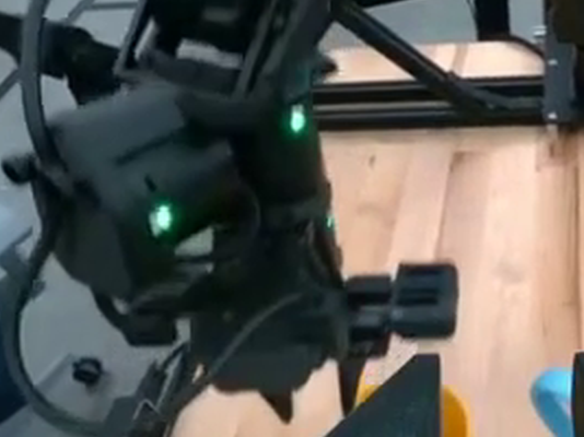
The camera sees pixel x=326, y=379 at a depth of 60.5cm.
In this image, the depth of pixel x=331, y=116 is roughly 86.6cm.
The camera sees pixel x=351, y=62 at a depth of 94.4cm.
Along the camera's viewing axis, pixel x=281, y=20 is 29.4cm out.
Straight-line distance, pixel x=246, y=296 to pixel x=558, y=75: 59.3cm.
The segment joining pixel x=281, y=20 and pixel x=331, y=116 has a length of 57.5cm.
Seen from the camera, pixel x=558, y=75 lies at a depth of 78.0cm.
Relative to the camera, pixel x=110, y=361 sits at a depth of 178.8cm.
